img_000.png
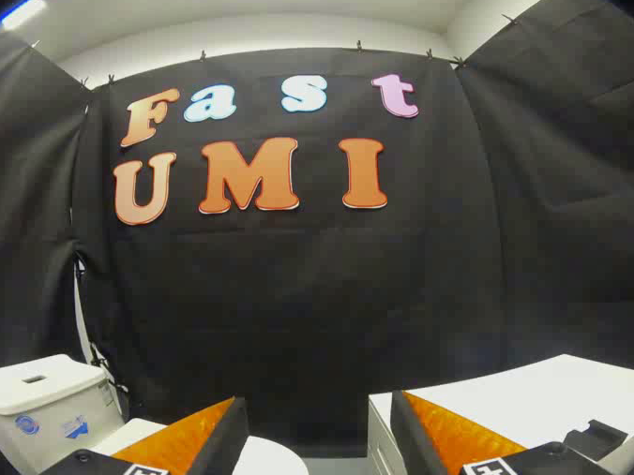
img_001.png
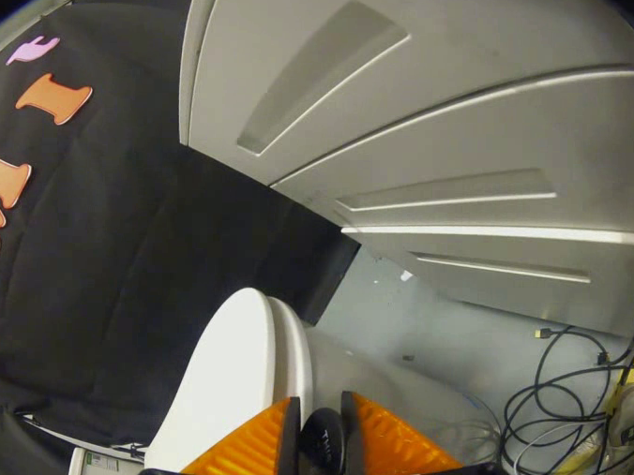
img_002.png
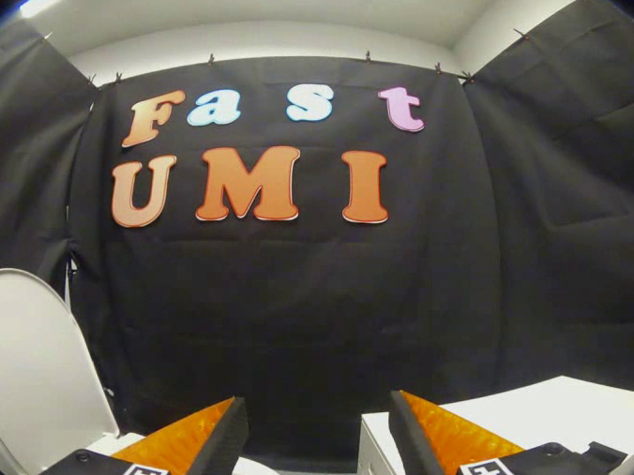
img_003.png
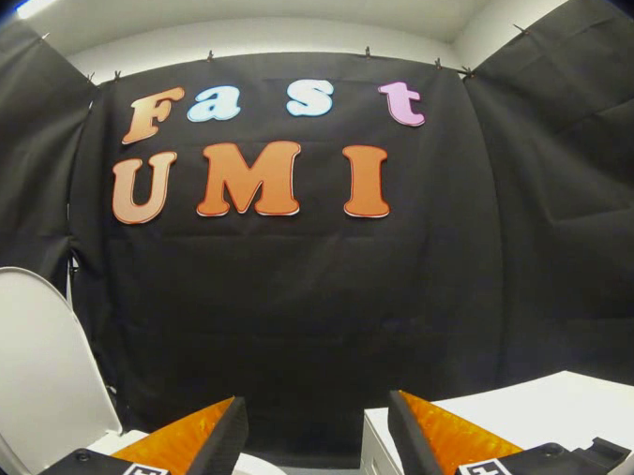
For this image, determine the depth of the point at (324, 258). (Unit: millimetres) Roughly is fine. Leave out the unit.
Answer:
1078
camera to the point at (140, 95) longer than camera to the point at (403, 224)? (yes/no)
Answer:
yes
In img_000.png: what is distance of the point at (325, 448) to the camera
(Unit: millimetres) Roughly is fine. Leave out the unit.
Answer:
1051
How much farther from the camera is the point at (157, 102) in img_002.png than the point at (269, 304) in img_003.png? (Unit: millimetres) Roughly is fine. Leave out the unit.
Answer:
184
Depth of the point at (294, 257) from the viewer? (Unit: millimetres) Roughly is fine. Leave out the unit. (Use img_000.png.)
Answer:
1122
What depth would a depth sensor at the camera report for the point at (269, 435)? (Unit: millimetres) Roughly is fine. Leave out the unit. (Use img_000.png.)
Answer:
1084
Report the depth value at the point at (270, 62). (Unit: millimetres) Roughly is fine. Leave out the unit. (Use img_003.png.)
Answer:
1220
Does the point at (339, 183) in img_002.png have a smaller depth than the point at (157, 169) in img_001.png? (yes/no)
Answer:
no
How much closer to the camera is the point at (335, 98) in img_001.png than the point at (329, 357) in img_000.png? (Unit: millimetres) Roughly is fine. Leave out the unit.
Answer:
942
